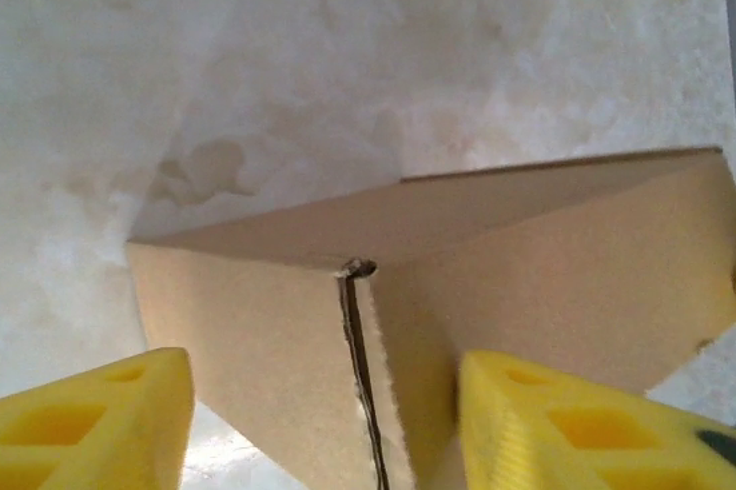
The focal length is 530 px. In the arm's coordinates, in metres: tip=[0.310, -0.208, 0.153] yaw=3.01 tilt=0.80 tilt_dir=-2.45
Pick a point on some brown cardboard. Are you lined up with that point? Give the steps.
Brown cardboard: pixel (587, 267)
Spot straight below the gripper: (322, 376)
Offset right in the image ≈ 0.063 m
Offset up in the image ≈ 0.018 m
Image right, in the arm's axes = (cos(yaw), sin(yaw)) = (cos(3.01), sin(3.01)) = (-0.991, 0.131)
Image up, in the arm's axes = (-sin(yaw), cos(yaw)) = (-0.131, -0.991)
Move = offset right · image right + offset up · image up = 0.063 · (-0.991, 0.131) + 0.018 · (-0.131, -0.991) = (-0.065, -0.010) m
New position = tip + move = (0.310, -0.208) + (-0.065, -0.010) = (0.245, -0.218) m
Distance to move = √((-0.065)² + (-0.010)²) = 0.066 m
Lined up (within 0.02 m)? 0.066 ≥ 0.02, so no
